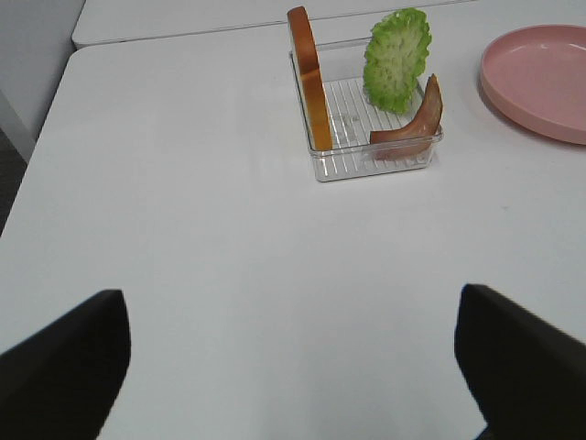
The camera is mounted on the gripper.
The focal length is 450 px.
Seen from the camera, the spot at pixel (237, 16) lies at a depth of 71 centimeters.
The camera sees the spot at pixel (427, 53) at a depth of 48 centimeters.
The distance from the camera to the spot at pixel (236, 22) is 70 centimeters.
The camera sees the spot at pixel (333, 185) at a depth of 48 centimeters.
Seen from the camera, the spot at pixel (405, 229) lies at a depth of 43 centimeters.
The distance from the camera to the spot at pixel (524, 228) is 43 centimeters.
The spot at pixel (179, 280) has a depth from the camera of 41 centimeters.
